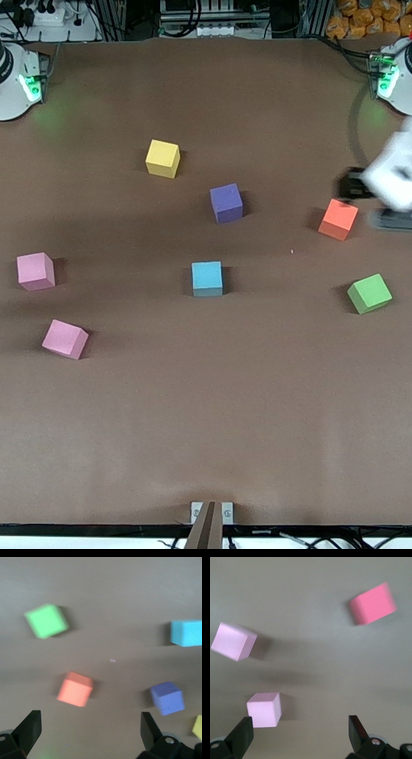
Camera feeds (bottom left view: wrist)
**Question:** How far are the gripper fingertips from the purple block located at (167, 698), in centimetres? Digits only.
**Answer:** 33.1

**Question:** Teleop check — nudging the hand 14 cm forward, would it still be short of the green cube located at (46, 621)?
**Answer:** Yep.

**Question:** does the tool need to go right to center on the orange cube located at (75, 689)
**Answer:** Nope.

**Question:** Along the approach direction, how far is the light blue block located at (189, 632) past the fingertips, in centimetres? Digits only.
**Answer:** 23.9

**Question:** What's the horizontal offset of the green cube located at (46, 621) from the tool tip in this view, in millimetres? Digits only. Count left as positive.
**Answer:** 109

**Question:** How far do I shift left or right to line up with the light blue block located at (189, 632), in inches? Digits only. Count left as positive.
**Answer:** -8.4

